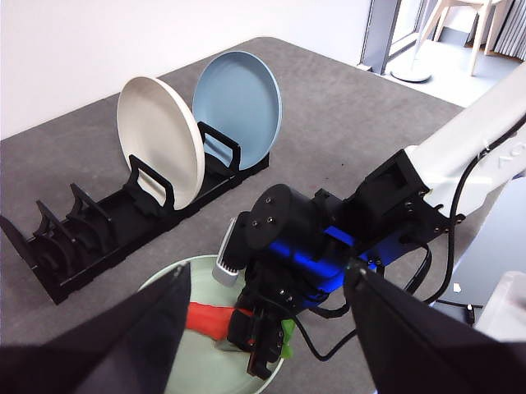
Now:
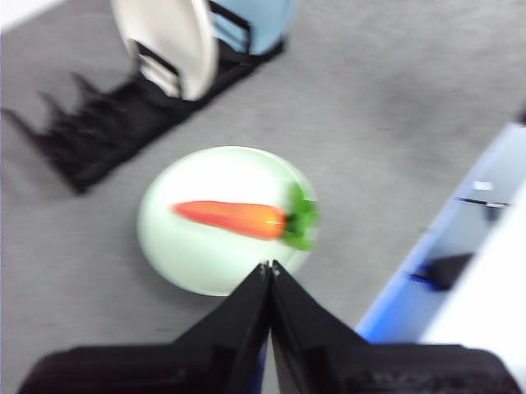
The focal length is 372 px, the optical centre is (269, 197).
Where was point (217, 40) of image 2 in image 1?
[207, 156]
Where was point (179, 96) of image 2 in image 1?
[169, 206]
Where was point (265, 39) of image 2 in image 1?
[251, 158]
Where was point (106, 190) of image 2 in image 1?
[88, 297]
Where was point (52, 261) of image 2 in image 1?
hidden
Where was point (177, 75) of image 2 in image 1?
[169, 188]
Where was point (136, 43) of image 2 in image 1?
[133, 158]
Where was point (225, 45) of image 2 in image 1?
[215, 160]
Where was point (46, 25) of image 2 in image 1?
[51, 136]
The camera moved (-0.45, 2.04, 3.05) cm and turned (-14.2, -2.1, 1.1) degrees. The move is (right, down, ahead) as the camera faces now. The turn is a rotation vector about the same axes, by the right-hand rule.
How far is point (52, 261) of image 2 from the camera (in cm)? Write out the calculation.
Match in image 1: hidden, so can't triangulate
Estimated depth ≈ 45.5 cm
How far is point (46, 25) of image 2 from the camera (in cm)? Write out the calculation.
Match in image 1: (51, 136)
Lens distortion: small
With the camera's turn undone = (51, 136) rotated by (14.2, 2.1, -1.1) degrees = (52, 42)
Parallax in y = 42 - 25 = 17 px
Pixels from centre = 42 - 197 = -155 px
Depth = (focal length × move down - pixels from centre × move ahead) / parallax = (372 × 2.04 - (-155) × 3.05) / 17 = (758.88 - (-472.75)) / 17 = 1231.63 / 17 = 72.4 cm
